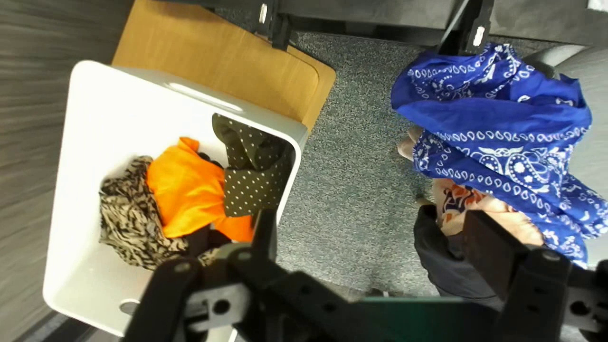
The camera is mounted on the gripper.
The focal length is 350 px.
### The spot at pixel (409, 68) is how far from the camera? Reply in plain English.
The spot at pixel (409, 68) lies at roughly 459 millimeters from the camera.

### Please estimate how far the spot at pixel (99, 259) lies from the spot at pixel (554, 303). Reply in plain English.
Measured in 3D, the distance from the spot at pixel (99, 259) to the spot at pixel (554, 303) is 649 millimeters.

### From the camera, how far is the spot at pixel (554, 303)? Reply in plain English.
The camera is separated from the spot at pixel (554, 303) by 86 millimeters.

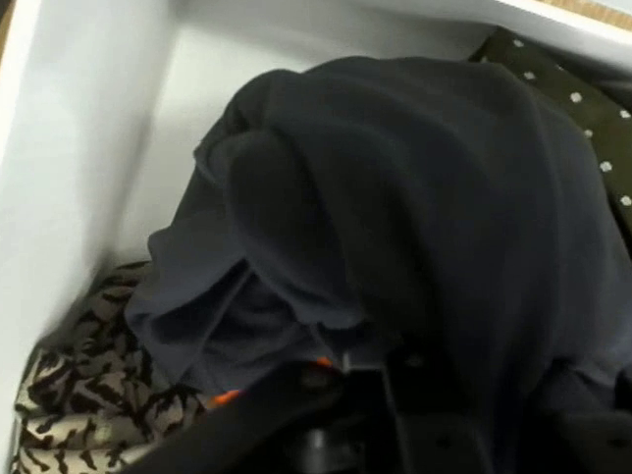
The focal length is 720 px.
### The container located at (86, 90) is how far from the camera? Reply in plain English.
The container located at (86, 90) lies at roughly 253 millimeters from the camera.

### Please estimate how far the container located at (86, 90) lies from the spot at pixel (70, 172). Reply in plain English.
Measured in 3D, the distance from the container located at (86, 90) to the spot at pixel (70, 172) is 32 millimeters.

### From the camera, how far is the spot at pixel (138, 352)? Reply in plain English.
The camera is separated from the spot at pixel (138, 352) by 323 millimeters.

